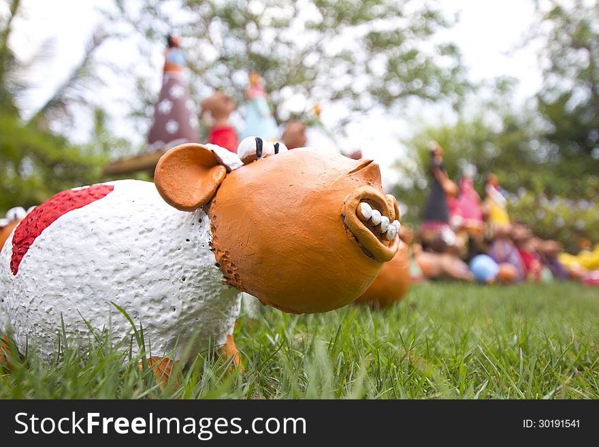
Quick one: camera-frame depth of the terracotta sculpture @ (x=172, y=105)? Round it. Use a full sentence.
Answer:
The distance from the camera to the terracotta sculpture @ (x=172, y=105) is 153 centimetres.
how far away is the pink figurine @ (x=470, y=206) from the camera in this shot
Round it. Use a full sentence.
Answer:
The pink figurine @ (x=470, y=206) is at a depth of 274 centimetres.
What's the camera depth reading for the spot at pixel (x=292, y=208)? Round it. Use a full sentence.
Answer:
The depth of the spot at pixel (x=292, y=208) is 76 centimetres.
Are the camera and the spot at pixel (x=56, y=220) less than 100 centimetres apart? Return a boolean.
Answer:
True
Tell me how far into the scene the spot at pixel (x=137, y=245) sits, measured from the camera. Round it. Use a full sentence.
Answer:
The camera sees the spot at pixel (x=137, y=245) at a depth of 82 centimetres.
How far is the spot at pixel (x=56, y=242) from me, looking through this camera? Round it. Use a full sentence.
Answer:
From where the picture was taken, the spot at pixel (x=56, y=242) is about 82 centimetres away.
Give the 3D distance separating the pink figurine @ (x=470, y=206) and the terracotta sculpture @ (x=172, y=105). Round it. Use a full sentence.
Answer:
Measured in 3D, the distance from the pink figurine @ (x=470, y=206) to the terracotta sculpture @ (x=172, y=105) is 158 centimetres.
